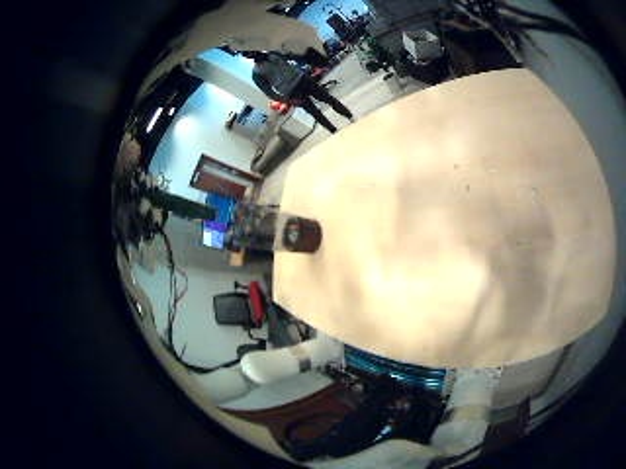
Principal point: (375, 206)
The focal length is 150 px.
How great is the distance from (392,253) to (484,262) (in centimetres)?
18.9

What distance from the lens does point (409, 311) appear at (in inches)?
10.25

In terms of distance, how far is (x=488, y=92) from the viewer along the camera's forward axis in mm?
272

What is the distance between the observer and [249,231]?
27.5cm

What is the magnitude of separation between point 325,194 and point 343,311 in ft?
1.244

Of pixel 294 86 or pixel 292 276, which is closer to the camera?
pixel 292 276

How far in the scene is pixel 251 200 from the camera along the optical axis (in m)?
1.131

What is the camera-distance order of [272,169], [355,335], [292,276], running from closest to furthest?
1. [355,335]
2. [292,276]
3. [272,169]

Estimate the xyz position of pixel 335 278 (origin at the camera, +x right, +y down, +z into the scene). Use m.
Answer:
(-0.115, 0.205, 0.385)

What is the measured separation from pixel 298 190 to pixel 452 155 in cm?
62.8

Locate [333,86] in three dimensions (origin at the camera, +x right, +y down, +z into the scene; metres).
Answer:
(-1.002, -2.835, 2.778)

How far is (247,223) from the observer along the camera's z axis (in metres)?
0.273

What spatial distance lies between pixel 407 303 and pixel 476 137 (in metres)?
0.397

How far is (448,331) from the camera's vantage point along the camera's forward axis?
0.208 metres

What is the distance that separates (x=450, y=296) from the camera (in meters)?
0.231

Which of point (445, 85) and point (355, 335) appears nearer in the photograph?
point (355, 335)

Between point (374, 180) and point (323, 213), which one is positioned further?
point (323, 213)

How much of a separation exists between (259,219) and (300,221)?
4.88 inches

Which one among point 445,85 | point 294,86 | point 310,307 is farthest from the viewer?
point 294,86

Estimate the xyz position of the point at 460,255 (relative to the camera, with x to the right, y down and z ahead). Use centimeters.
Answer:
(15.9, 9.1, 24.4)

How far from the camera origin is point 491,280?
0.656ft

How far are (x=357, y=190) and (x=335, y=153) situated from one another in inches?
8.76

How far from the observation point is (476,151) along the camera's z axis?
10.65 inches
